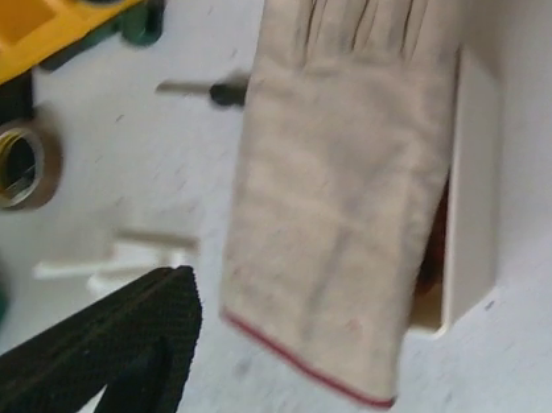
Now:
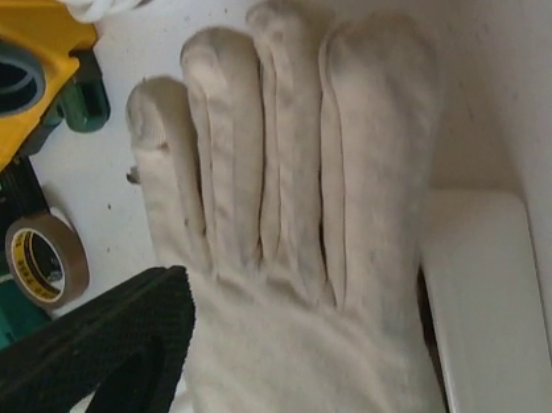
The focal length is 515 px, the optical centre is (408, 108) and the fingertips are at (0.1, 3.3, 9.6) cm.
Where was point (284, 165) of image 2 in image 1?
out of view
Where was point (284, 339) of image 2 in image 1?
[355, 94]
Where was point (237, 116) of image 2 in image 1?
out of view
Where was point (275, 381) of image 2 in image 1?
[331, 133]
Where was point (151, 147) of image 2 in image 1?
out of view
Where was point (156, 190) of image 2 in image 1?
[272, 19]
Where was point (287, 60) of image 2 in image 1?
out of view
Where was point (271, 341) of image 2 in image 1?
[342, 99]
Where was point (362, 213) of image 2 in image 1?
[439, 3]
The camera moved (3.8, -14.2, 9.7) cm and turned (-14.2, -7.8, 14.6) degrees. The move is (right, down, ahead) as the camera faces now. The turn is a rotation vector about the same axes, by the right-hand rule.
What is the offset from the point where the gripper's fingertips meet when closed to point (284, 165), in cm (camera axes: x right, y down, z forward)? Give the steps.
Match in image 1: out of view, so can't triangulate
Depth ≈ 15.3 cm
Right of the camera = (x - centre x) · depth / focal length = (284 - 408) · 15.3 / 515 = -3.7 cm
Down from the camera = (y - centre y) · depth / focal length = (165 - 108) · 15.3 / 515 = 1.7 cm
From the fingertips = (right, down, depth) - fingertips = (-3.7, 1.7, 15.3) - (0.1, 3.3, 9.6) = (-3.8, -1.6, 5.7) cm
Between the fingers? no
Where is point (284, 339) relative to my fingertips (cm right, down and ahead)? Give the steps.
Match in image 1: (355, 94)
Lens distortion: small
With the camera's turn undone = (355, 94) rotated by (14.2, 7.8, -14.6) degrees = (406, -30)
Parallax in y = -30 - 339 = -369 px
Pixels from centre = -30 - 108 = -138 px
Depth = (focal length · move down - pixels from centre · move ahead) / parallax = (515 · (-14.2) - (-138) · 9.7) / (-369) = (-7313 - (-1338.6)) / (-369) = -5974.4 / (-369) = 16.2 cm
Right of the camera = (x - centre x) · depth / focal length = (284 - 408) · 16.2 / 515 = -3.9 cm
Down from the camera = (y - centre y) · depth / focal length = (339 - 108) · 16.2 / 515 = 7.3 cm
From the fingertips = (right, down, depth) - fingertips = (-3.9, 7.3, 16.2) - (0.1, 3.3, 9.6) = (-4.0, 4.0, 6.6) cm
Between the fingers? no
